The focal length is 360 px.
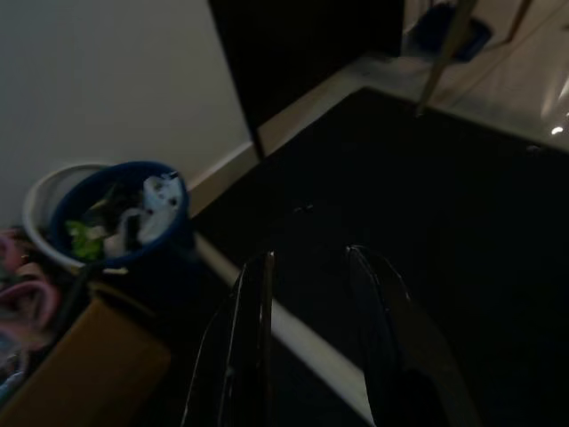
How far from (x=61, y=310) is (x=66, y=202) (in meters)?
0.303

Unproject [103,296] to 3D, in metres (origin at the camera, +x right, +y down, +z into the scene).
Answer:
(-0.343, 0.168, 0.683)

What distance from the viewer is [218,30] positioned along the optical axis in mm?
934

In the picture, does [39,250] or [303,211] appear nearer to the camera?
[39,250]

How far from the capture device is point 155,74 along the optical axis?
880mm

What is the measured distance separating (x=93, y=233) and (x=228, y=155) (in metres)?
0.508

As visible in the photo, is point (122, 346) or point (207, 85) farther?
point (207, 85)

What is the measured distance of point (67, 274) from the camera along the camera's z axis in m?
0.705

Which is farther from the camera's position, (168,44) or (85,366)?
(168,44)

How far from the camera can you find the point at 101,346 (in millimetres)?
661

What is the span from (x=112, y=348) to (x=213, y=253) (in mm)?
405

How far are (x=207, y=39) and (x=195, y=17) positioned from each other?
61 millimetres

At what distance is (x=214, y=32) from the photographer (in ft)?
3.052

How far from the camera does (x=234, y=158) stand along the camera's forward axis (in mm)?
1183

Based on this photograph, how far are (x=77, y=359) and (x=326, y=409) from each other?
0.473 m

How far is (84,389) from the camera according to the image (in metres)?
0.645

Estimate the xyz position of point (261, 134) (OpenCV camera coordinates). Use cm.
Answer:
(-8.8, -27.5, 137.2)

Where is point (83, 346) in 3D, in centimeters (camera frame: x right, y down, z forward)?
(-34.8, 23.9, 62.2)

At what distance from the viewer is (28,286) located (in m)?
0.668

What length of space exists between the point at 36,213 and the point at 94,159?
0.179 meters

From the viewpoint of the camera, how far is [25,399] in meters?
0.550
